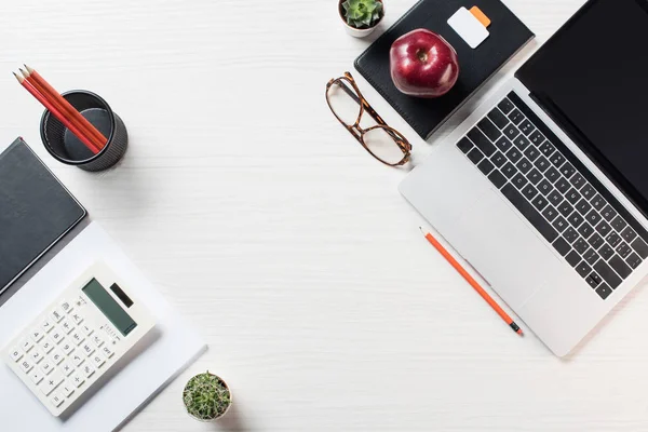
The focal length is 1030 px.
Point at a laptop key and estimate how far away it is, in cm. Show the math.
Pixel: (530, 213)
Edge pixels: (504, 186), (555, 239)
Apparent size = √((555 - 504)² + (239 - 186)²) = 74 px
True size ≈ 8.8 cm
Depth = focal length × true size / apparent size = 1030 × 8.8 / 74 = 122.5 cm
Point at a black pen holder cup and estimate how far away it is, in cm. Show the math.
Pixel: (73, 145)
Edge pixels: (41, 125), (127, 142)
Apparent size = √((127 - 41)² + (142 - 125)²) = 88 px
True size ≈ 10.5 cm
Depth = focal length × true size / apparent size = 1030 × 10.5 / 88 = 122.9 cm
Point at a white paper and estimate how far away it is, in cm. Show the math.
Pixel: (469, 27)
Edge pixels: (455, 13), (482, 41)
Apparent size = √((482 - 455)² + (41 - 13)²) = 39 px
True size ≈ 4.7 cm
Depth = focal length × true size / apparent size = 1030 × 4.7 / 39 = 124.1 cm
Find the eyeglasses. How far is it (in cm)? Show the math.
Pixel: (369, 136)
Edge pixels: (328, 81), (403, 164)
Apparent size = √((403 - 328)² + (164 - 81)²) = 112 px
True size ≈ 13.7 cm
Depth = focal length × true size / apparent size = 1030 × 13.7 / 112 = 126.0 cm
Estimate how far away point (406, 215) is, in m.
1.266
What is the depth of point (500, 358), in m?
1.257
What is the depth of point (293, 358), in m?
1.258
